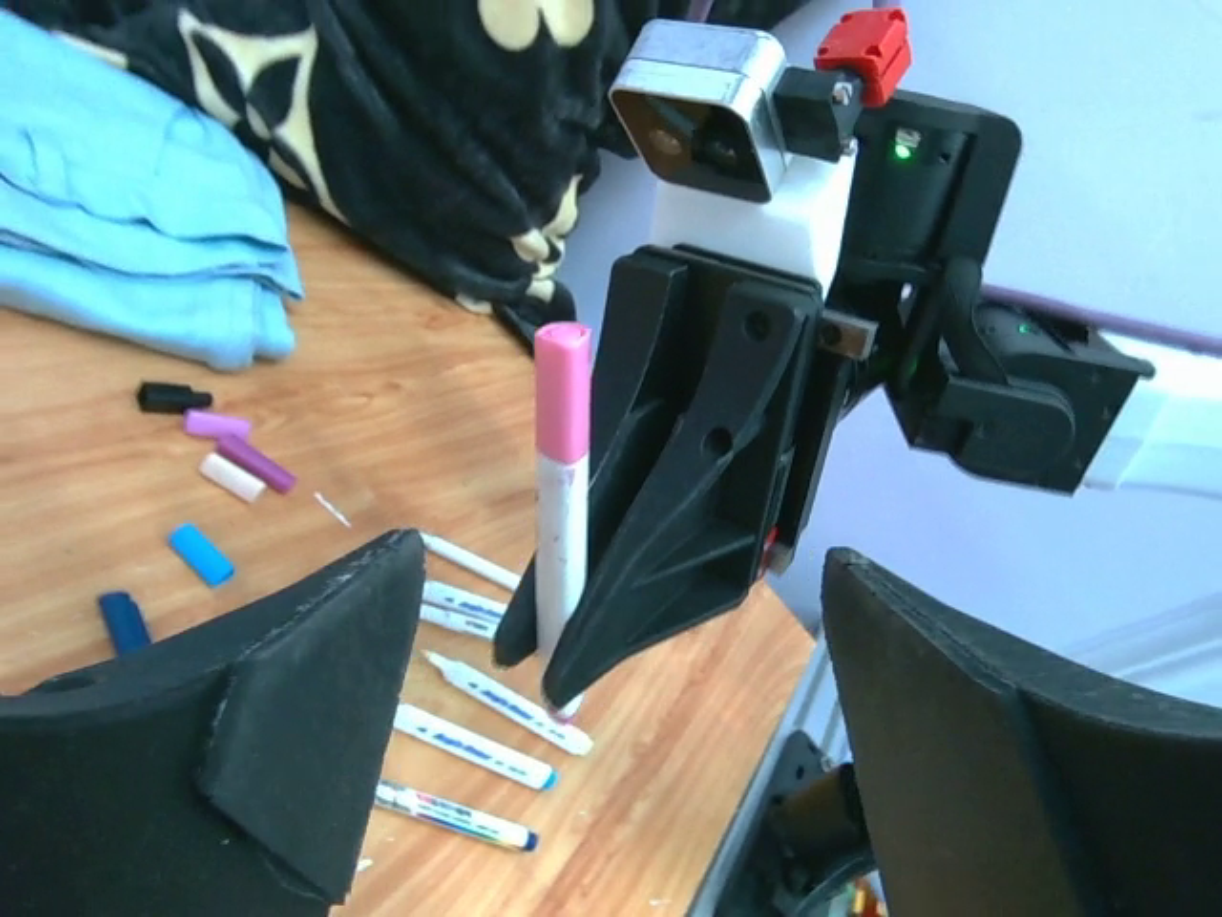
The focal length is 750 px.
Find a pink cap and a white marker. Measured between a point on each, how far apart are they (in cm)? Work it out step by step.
Pink cap: pixel (562, 342), depth: about 15.7 cm
White marker: pixel (468, 679), depth: about 39.5 cm
Offset across the image: about 15.5 cm
Depth offset = 39.5 - 15.7 = 23.8 cm
Distance = sqrt(offset across the image^2 + depth offset^2) = sqrt(15.5^2 + 23.8^2) = 28.4 cm
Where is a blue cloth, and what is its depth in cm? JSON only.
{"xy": [142, 220], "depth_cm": 41.3}
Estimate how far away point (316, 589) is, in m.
0.110
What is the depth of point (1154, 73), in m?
0.556
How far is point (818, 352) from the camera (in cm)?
21.4
